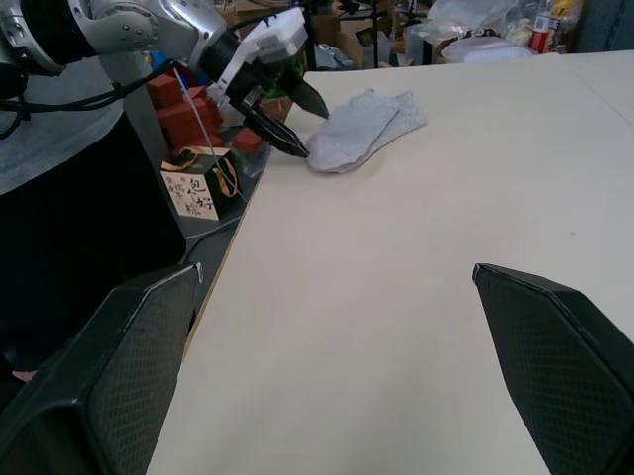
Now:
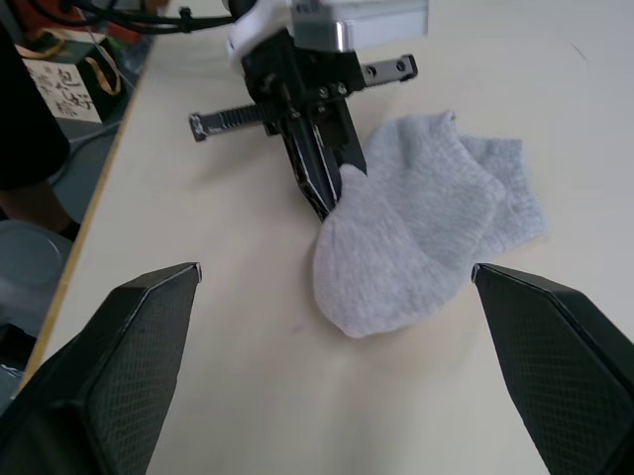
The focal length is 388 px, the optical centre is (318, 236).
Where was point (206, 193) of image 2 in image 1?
[278, 344]
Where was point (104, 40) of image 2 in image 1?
[228, 152]
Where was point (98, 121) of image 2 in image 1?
[216, 219]
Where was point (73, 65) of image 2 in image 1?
[202, 175]
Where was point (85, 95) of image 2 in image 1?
[208, 198]
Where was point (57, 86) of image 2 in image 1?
[188, 192]
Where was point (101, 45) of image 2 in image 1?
[225, 157]
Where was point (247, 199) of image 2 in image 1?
[314, 354]
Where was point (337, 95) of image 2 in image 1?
moved
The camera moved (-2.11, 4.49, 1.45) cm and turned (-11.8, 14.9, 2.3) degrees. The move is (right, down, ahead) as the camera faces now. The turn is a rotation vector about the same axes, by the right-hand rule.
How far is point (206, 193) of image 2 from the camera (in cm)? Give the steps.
Match in image 1: (278, 344)
Lens distortion: small
With the camera's turn undone = (278, 344) rotated by (11.8, -14.9, -2.3) degrees = (177, 269)
Disparity in y = 269 - 193 = 76 px
Pixels from centre = 269 - 236 = 33 px
Depth = (focal length * move down - pixels from centre * move ahead) / disparity = (388 * 4.49 - 33 * 1.45) / 76 = (1742.12 - 47.85) / 76 = 1694.27 / 76 = 22.3 cm
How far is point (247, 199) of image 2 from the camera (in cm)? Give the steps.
Match in image 1: (314, 354)
Lens distortion: small
With the camera's turn undone = (314, 354) rotated by (11.8, -14.9, -2.3) degrees = (216, 275)
Disparity in y = 275 - 199 = 76 px
Pixels from centre = 275 - 236 = 39 px
Depth = (focal length * move down - pixels from centre * move ahead) / disparity = (388 * 4.49 - 39 * 1.45) / 76 = (1742.12 - 56.55) / 76 = 1685.57 / 76 = 22.2 cm
